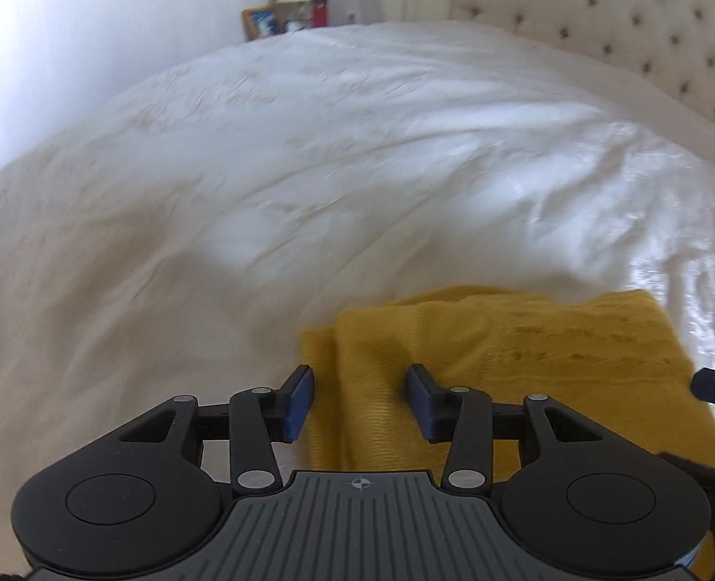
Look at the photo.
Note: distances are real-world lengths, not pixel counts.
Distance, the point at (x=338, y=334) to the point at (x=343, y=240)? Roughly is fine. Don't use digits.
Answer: nine centimetres
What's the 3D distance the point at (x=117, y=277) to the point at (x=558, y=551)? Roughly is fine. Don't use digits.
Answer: twenty-four centimetres
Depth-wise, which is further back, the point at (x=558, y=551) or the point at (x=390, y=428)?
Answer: the point at (x=390, y=428)
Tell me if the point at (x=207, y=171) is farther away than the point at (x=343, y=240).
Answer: yes
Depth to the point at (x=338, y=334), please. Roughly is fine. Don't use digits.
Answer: fifteen centimetres
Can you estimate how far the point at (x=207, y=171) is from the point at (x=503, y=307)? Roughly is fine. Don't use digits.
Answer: twenty-four centimetres
